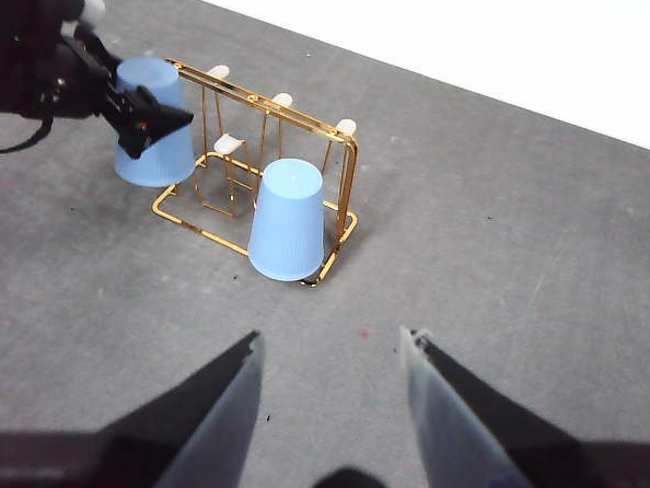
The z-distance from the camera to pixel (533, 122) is 80.2 centimetres.
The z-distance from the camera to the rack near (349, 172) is 49.5 centimetres.
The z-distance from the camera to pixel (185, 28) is 84.6 centimetres.
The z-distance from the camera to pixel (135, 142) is 46.0 centimetres.
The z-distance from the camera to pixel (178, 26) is 84.8 centimetres.
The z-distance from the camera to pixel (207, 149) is 67.5 centimetres.
